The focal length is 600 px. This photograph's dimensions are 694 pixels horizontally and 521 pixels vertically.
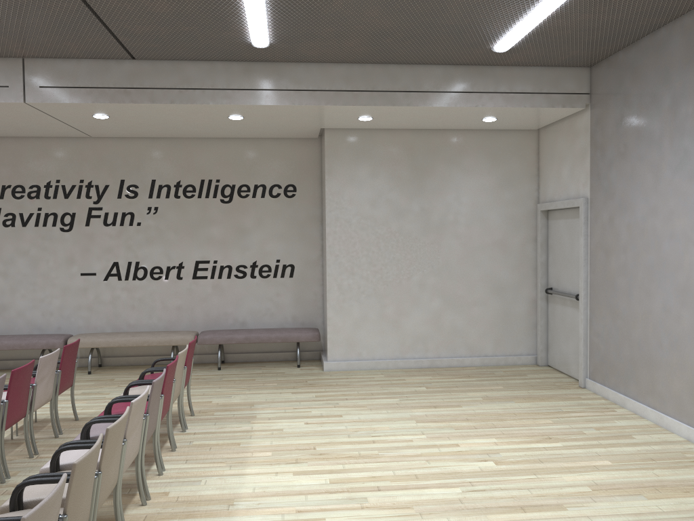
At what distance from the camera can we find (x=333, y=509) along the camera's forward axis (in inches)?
169

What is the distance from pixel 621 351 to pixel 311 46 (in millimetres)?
4843

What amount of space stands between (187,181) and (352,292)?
10.2ft

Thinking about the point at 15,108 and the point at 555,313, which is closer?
the point at 15,108

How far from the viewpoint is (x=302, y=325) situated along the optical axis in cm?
958

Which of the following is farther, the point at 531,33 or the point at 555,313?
the point at 555,313

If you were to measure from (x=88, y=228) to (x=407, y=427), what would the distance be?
594 centimetres

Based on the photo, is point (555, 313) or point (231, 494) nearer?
point (231, 494)

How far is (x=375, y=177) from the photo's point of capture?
8.75 meters

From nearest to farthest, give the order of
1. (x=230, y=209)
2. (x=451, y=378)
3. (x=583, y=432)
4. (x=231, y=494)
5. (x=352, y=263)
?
1. (x=231, y=494)
2. (x=583, y=432)
3. (x=451, y=378)
4. (x=352, y=263)
5. (x=230, y=209)

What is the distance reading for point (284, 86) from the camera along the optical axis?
7063 millimetres

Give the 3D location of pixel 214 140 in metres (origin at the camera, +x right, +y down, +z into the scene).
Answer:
(-2.06, -1.88, 9.34)

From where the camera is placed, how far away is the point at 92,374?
872 cm

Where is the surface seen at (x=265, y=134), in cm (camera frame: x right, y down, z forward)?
(-123, -190, 906)

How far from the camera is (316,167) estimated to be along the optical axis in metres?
9.51

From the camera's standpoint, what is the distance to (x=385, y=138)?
874 cm

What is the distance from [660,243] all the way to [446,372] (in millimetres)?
3541

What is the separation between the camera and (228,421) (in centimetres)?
639

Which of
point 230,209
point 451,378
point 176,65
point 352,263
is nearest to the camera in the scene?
point 176,65

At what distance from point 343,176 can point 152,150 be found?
3.04 metres

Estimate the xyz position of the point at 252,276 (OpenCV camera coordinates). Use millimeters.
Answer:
(-1490, 242, 9474)

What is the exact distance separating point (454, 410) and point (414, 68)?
13.2ft

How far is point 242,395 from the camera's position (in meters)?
7.46
